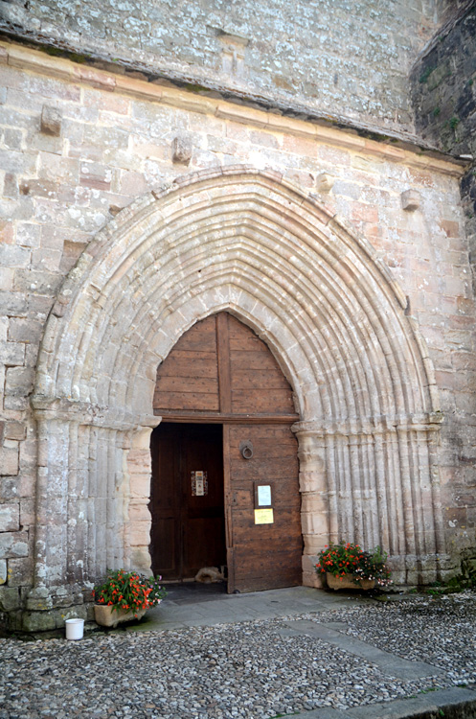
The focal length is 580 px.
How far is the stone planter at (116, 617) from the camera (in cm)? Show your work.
Endpoints: (93, 608), (145, 613)
Real size ≈ 39.7 cm
Size in the image = √((145 - 93)² + (613 - 608)²) = 52 px
Distance from the camera = focal length × real size / size in the image = 580 × 39.7 / 52 = 442.8 cm
